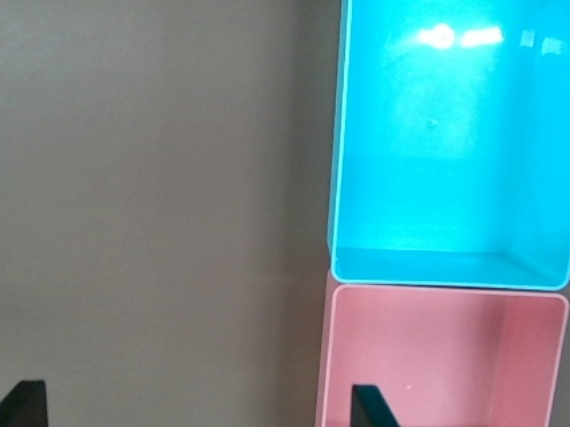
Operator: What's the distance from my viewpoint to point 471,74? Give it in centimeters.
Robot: Its depth is about 59.9 cm.
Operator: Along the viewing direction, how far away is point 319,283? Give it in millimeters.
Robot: 634 mm from the camera.
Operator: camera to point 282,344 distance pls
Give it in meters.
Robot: Approximately 0.647 m.
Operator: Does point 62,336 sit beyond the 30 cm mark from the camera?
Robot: yes
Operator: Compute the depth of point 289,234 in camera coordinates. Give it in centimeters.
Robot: The depth is 62.1 cm.
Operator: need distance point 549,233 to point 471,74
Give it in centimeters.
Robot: ~19.3 cm
